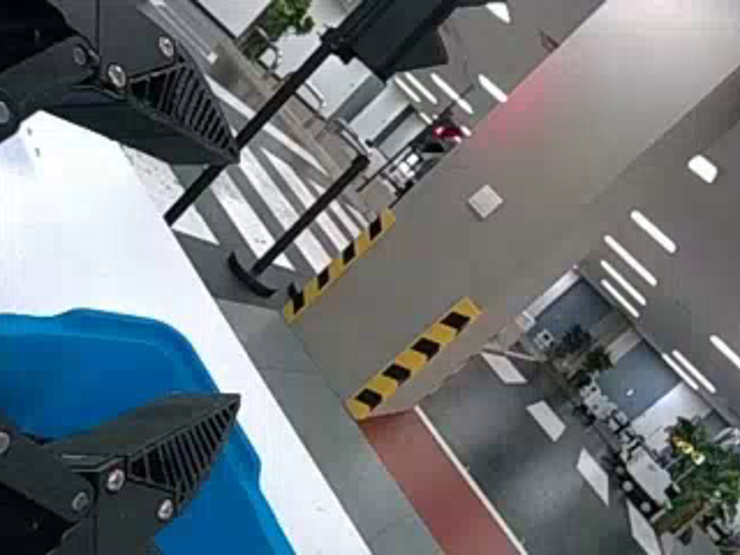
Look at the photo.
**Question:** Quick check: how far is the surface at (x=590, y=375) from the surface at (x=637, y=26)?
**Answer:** approximately 30.8 ft

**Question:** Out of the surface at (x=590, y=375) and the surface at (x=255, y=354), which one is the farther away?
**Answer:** the surface at (x=590, y=375)

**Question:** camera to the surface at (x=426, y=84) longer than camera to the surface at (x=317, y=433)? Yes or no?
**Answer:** yes

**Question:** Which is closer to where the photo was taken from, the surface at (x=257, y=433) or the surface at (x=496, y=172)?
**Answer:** the surface at (x=257, y=433)

